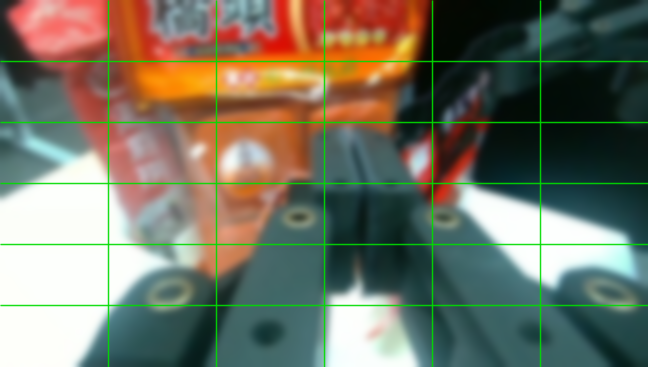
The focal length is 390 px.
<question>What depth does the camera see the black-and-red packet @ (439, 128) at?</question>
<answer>17.0 cm.</answer>
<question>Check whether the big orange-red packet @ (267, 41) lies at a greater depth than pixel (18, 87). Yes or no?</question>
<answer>No.</answer>
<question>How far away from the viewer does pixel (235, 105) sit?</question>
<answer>22.3 cm.</answer>
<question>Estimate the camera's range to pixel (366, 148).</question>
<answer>10.8 cm.</answer>
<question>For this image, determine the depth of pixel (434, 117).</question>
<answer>16.5 cm.</answer>
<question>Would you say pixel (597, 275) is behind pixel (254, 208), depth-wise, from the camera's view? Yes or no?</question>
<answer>No.</answer>
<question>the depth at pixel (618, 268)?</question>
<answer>34.7 cm.</answer>
